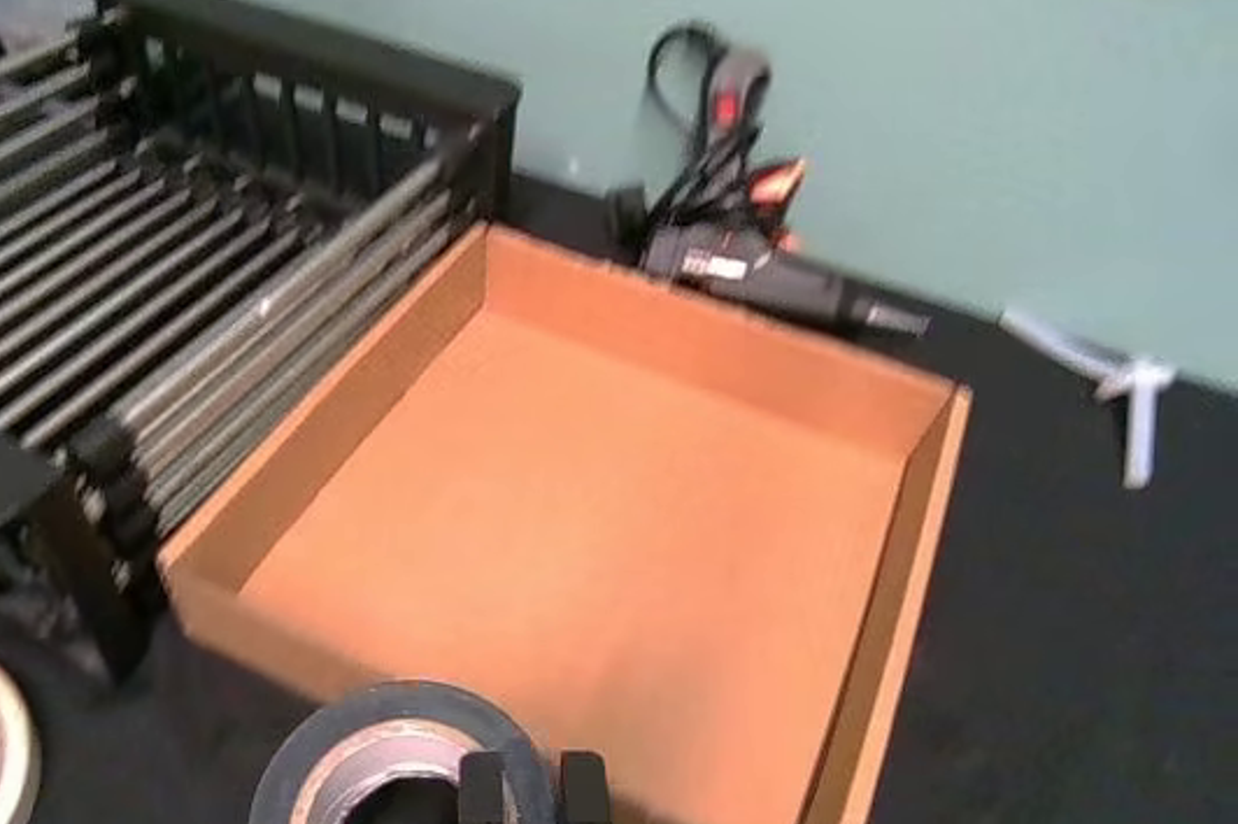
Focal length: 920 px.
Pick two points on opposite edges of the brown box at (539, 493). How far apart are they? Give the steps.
True span ≈ 20.2 cm
Opposite edges: (324, 381), (902, 683)
Apparent span = sqrt((902 - 324)^2 + (683 - 381)^2) = 652 px
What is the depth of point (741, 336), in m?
0.357
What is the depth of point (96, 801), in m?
0.255
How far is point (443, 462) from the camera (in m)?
0.346
